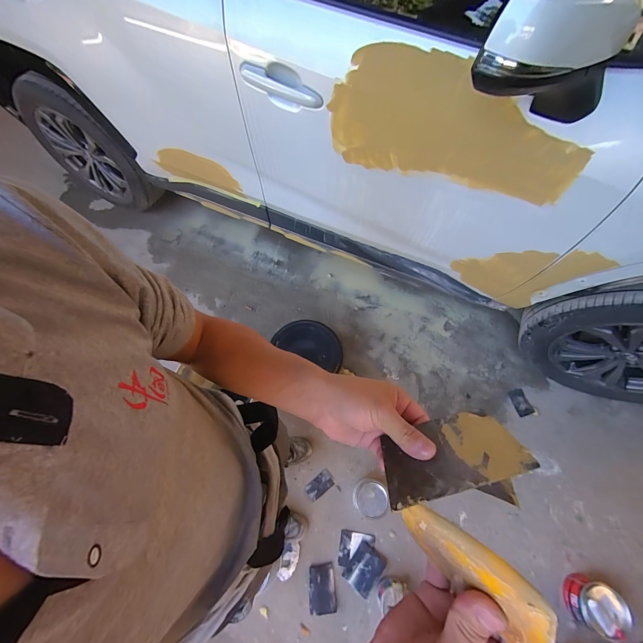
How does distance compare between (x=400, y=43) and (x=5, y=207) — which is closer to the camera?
(x=5, y=207)

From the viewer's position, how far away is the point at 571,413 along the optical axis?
1.35 meters

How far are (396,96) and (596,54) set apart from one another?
0.37m

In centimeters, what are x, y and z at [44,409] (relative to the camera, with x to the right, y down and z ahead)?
(-13.0, 4.1, 14.0)

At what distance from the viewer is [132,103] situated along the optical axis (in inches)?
42.84

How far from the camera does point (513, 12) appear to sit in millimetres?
460

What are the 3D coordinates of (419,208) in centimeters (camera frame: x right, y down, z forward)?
(31.6, -36.4, 96.4)

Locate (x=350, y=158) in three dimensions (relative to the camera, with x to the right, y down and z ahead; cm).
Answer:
(8.9, -50.2, 91.9)

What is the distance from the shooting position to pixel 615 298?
936mm

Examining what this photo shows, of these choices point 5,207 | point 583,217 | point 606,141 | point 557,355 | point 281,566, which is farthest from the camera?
point 557,355

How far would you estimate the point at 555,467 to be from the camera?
49.64 inches

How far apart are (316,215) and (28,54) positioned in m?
1.16

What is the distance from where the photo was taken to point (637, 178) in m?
0.66

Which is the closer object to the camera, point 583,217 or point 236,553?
point 236,553

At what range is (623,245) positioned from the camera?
30.05 inches

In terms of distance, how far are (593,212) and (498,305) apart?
1.812ft

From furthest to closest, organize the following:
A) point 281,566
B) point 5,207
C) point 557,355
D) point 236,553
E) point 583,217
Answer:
point 557,355, point 281,566, point 583,217, point 236,553, point 5,207

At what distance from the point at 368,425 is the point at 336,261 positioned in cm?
150.7

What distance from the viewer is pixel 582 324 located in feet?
3.46

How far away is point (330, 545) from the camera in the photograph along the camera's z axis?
1166 mm

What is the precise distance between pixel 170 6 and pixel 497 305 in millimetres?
1449

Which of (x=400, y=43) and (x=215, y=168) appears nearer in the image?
(x=400, y=43)

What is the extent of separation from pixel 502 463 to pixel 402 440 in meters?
0.08
